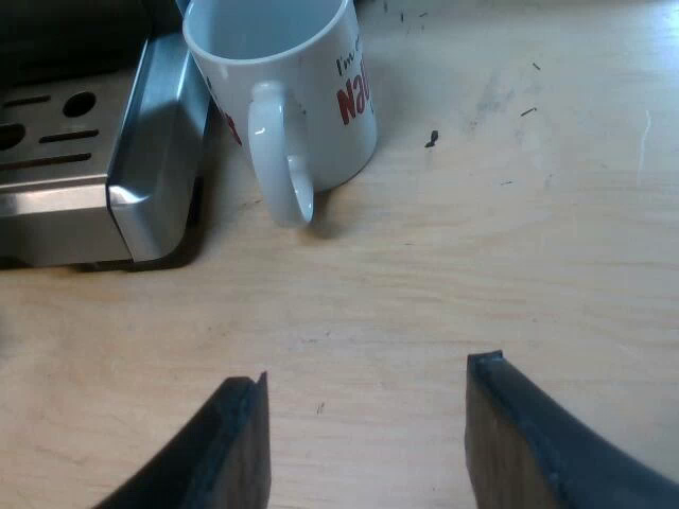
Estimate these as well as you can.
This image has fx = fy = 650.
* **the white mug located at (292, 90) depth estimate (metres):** 0.294
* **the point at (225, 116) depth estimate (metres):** 0.327
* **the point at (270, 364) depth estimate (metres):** 0.308
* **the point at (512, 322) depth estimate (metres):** 0.295
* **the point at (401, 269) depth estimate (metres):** 0.322
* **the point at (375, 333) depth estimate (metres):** 0.306
